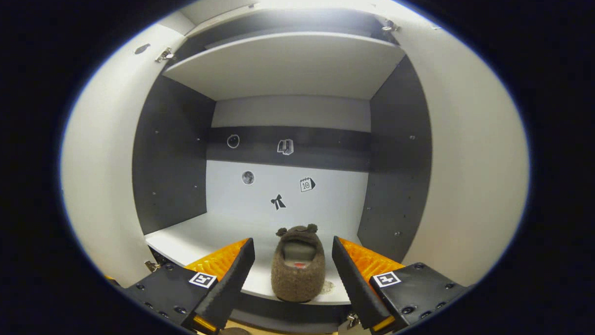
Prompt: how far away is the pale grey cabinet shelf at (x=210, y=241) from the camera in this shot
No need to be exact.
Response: 283 mm

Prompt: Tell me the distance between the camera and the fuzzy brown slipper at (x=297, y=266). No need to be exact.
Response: 146 mm

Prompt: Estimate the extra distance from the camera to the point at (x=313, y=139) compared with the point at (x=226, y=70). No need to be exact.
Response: 140 mm

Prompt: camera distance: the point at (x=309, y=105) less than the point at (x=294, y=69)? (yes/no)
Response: no

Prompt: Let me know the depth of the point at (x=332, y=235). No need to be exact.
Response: 390 mm

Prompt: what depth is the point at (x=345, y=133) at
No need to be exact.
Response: 389 mm

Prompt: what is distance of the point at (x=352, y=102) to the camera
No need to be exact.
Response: 385 mm

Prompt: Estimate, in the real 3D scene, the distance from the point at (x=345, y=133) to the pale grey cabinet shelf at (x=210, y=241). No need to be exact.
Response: 454 mm

